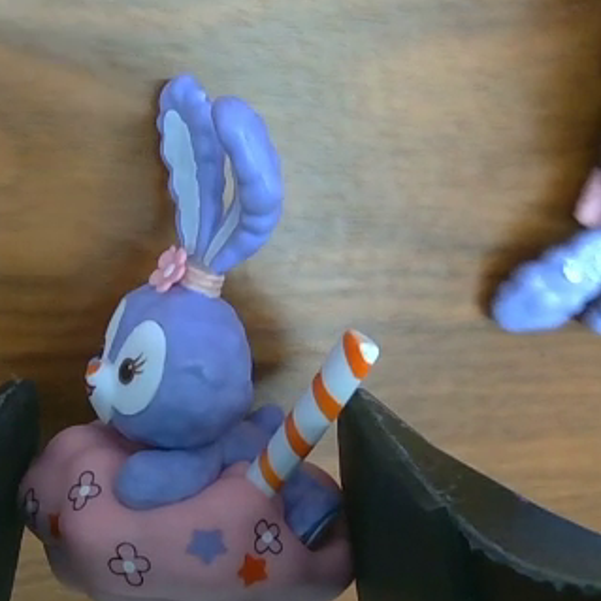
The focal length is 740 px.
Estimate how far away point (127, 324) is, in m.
0.123
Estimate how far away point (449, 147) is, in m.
0.162
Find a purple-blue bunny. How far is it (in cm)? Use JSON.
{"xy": [168, 383], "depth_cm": 11.6}
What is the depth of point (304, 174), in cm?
15.5
